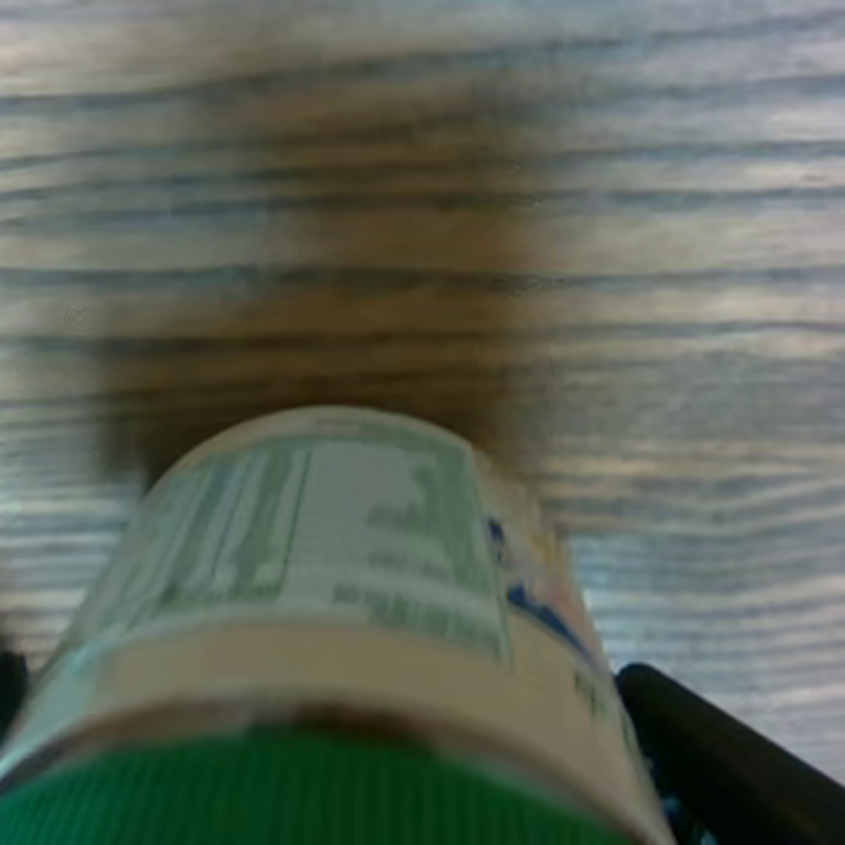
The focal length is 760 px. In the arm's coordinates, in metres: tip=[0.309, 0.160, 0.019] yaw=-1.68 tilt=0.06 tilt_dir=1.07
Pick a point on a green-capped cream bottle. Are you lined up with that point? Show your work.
Green-capped cream bottle: pixel (322, 613)
Going straight down, the gripper lands at: (324, 576)
Gap right in the picture ≈ 0.002 m
Gap up in the picture ≈ 0.029 m (measured parallel to the ground, though from here the point appears below the landing spot)
Picture right, in the arm's axes = (cos(yaw), sin(yaw)) = (cos(-1.68), sin(-1.68)) = (-0.109, -0.994)
Picture up, in the arm's axes = (-sin(yaw), cos(yaw)) = (0.994, -0.109)
Move = gap right × picture right + gap up × picture up = 0.002 × (-0.109, -0.994) + 0.029 × (0.994, -0.109) = (0.029, -0.005) m
Target = tip + move = (0.309, 0.160) + (0.029, -0.005) = (0.338, 0.155) m
Distance to move = √(0.029² + (-0.005)²) = 0.029 m
Lined up (within 0.02 m)? 0.029 ≥ 0.02, so no
